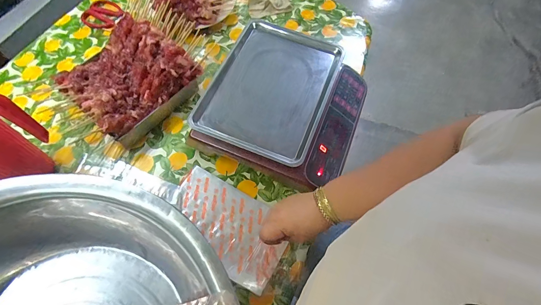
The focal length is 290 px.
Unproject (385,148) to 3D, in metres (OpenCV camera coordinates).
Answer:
(0.620, -0.023, 1.546)

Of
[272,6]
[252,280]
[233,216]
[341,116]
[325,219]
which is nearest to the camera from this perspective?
[325,219]

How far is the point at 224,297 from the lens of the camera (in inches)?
15.22

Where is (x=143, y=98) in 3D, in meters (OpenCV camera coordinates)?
(-0.280, -0.118, 0.631)

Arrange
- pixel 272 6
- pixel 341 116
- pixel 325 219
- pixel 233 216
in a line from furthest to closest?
pixel 272 6, pixel 341 116, pixel 233 216, pixel 325 219

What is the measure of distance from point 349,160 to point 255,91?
100.7 cm

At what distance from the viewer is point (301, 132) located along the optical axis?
0.576 metres

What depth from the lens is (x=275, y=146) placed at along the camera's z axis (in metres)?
0.557

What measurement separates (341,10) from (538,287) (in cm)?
89.3

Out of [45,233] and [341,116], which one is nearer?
[45,233]

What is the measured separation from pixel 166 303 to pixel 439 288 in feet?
1.592

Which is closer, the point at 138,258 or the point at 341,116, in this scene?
the point at 138,258

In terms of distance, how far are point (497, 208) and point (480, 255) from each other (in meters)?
0.030

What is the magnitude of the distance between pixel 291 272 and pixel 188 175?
284 mm

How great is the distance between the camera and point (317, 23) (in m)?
0.848

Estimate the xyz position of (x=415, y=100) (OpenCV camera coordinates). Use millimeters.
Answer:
(844, -300, 1664)

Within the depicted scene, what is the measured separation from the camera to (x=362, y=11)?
217.7 cm

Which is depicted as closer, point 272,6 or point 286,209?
point 286,209

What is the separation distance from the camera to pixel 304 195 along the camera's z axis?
49.6 cm

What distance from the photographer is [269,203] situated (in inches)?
23.44

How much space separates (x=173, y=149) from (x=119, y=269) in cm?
26.1

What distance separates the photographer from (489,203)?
0.174 meters

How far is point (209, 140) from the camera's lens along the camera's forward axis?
57.3 centimetres
